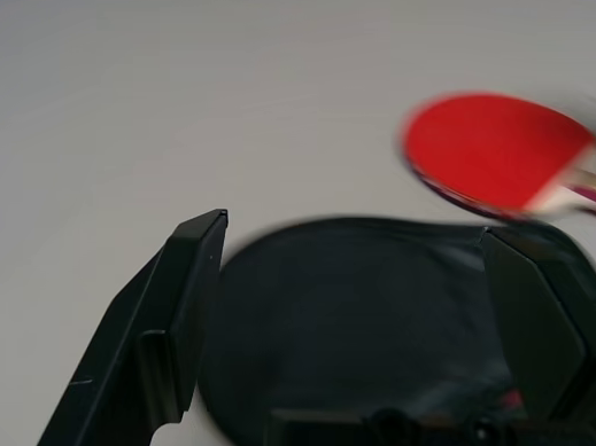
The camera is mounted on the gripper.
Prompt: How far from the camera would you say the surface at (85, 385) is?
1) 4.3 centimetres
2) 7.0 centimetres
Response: 2

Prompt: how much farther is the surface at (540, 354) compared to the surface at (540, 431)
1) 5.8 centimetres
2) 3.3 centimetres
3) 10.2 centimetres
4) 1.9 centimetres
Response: 2

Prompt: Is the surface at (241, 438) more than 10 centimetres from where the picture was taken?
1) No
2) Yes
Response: 2

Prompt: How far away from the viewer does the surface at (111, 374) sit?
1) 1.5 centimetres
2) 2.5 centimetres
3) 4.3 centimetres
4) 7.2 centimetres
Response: 4

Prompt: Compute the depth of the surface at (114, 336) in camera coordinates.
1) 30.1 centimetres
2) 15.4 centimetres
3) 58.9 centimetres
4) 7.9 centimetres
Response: 4

